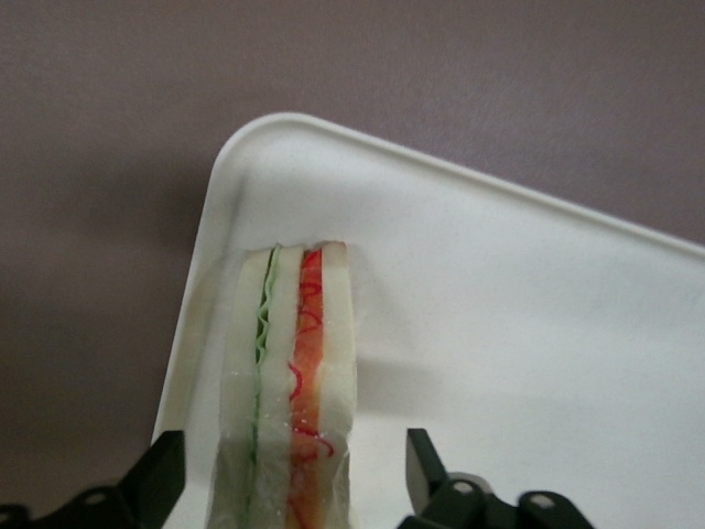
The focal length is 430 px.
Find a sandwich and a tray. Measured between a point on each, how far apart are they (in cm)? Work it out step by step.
Sandwich: at (289, 386), depth ≈ 15.8 cm
Tray: at (529, 331), depth ≈ 21.1 cm
Gap across the image ≈ 11.1 cm
Depth gap = 21.1 − 15.8 = 5.3 cm
Straight-line distance = √(gap across the image² + depth gap²) = √(11.1² + 5.3²) = 12.3 cm
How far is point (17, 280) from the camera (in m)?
0.204
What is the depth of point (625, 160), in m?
0.194
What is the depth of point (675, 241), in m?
0.200
